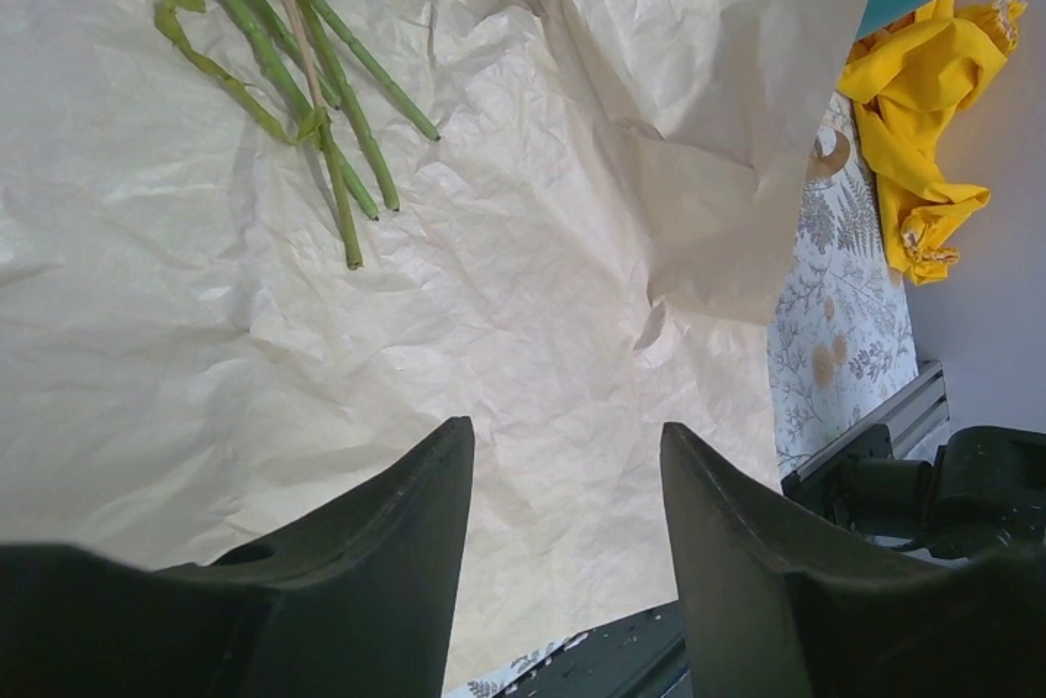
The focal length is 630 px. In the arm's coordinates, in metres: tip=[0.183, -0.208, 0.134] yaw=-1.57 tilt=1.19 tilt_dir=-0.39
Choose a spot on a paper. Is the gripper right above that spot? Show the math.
Paper: at (204, 376)
Going straight down, the gripper lands at: (357, 440)
Error right in the picture ~ -0.054 m
Error up in the picture ~ 0.019 m
Picture right, in the arm's axes = (cos(yaw), sin(yaw)) = (cos(-1.57), sin(-1.57)) = (0.001, -1.000)
Picture up, in the arm's axes = (-sin(yaw), cos(yaw)) = (1.000, 0.001)
Move = error right * picture right + error up * picture up = -0.054 * (0.001, -1.000) + 0.019 * (1.000, 0.001) = (0.019, 0.054) m
Target = tip + move = (0.183, -0.208) + (0.019, 0.054) = (0.202, -0.154) m
Distance to move = sqrt(0.019**2 + 0.054**2) = 0.057 m
Lined up (within 0.02 m)? 0.057 >= 0.02, so no
